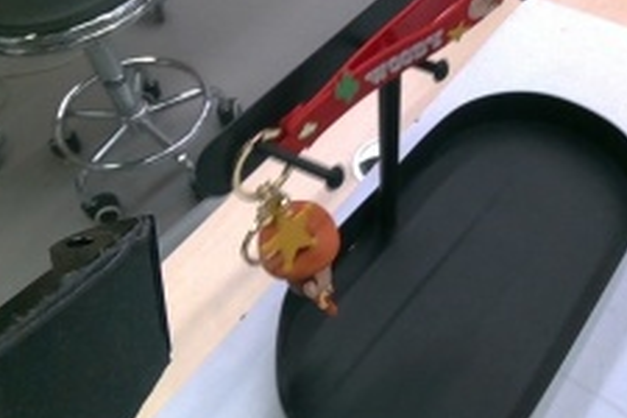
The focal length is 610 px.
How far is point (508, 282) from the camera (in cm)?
38.6
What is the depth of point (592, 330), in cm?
36.4
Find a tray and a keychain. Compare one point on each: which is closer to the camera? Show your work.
Tray: pixel (497, 293), depth ≈ 38.2 cm
Keychain: pixel (385, 48), depth ≈ 22.4 cm
Comparison: 22.4 < 38.2
Closer to the camera: keychain
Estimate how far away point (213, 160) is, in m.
0.210
